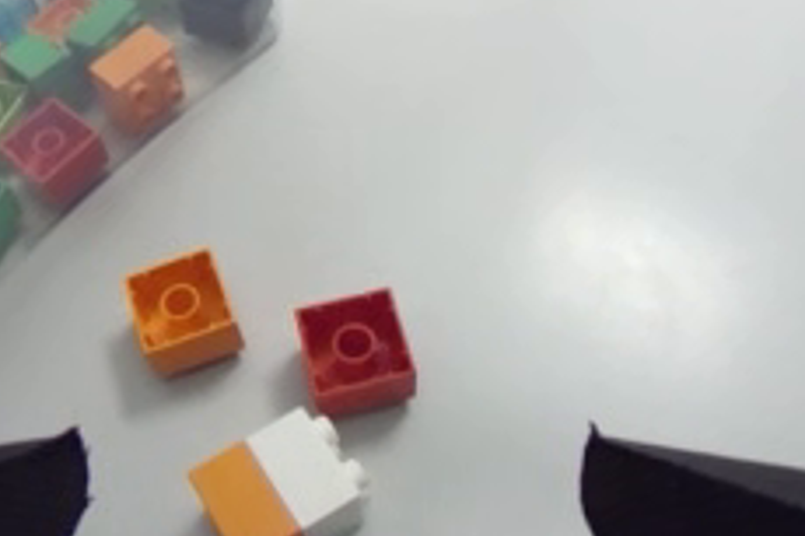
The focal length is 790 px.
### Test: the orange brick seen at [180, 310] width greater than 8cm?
No.

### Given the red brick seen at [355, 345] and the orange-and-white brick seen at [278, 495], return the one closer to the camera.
The orange-and-white brick.

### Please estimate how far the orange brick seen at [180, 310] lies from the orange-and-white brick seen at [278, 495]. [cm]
8.2cm.

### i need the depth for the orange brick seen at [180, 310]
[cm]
26.6cm.

